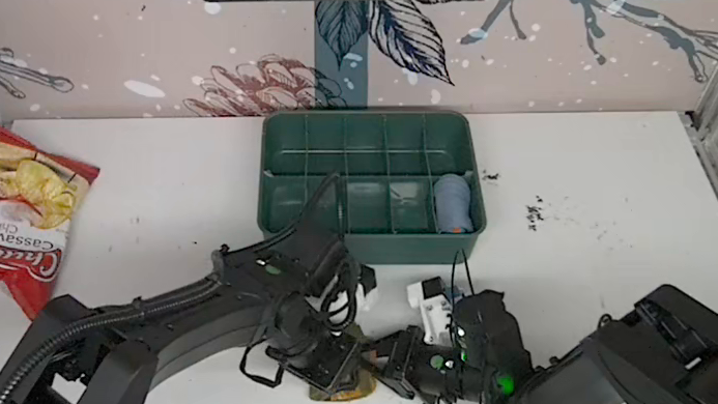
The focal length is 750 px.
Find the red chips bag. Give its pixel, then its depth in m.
(20, 198), 1.053 m
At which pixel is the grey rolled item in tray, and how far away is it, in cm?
(452, 196), 104.0 cm
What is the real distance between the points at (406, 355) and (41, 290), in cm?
48.8
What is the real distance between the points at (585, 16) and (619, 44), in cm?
7.8
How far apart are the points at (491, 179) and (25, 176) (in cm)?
68.4
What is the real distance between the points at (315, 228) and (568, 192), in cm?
52.1
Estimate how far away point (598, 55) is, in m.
1.188
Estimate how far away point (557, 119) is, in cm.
125.0
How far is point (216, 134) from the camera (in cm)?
125.2
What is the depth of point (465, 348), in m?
0.799
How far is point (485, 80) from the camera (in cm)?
121.1
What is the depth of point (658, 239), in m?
1.088
